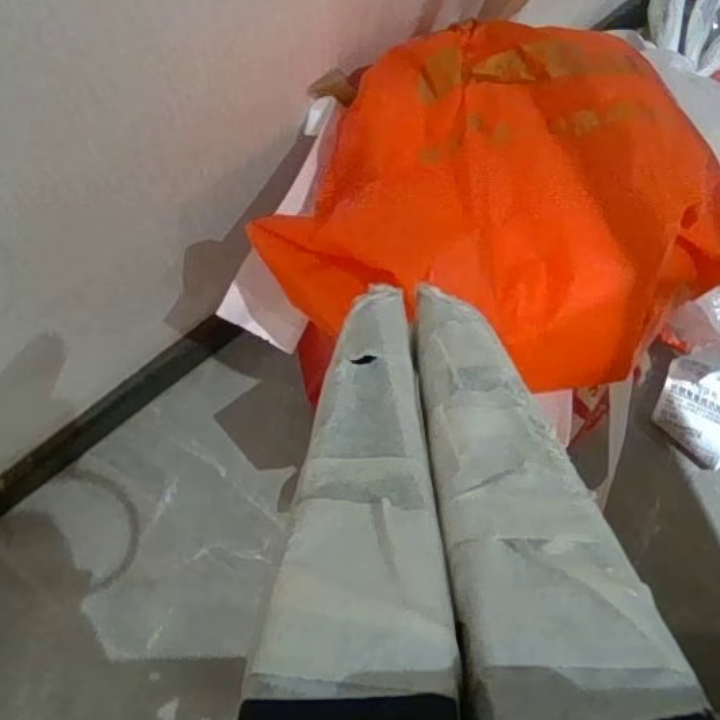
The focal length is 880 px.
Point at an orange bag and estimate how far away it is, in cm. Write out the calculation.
Position in the image: (525, 191)
Endpoints: (364, 76), (638, 351)
Span in pixels = sqrt((638 - 364)^2 + (351 - 76)^2) = 388 px
Real span ≈ 19.5 cm
Distance from the camera = focal length * real span / span in pixels = 880 * 19.5 / 388 = 44.2 cm
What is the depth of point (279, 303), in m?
0.479
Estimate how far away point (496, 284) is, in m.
0.393
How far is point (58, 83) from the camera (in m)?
0.345
